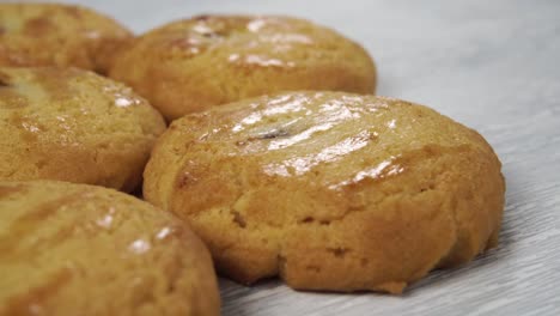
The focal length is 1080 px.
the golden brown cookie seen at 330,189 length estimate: 78 millimetres
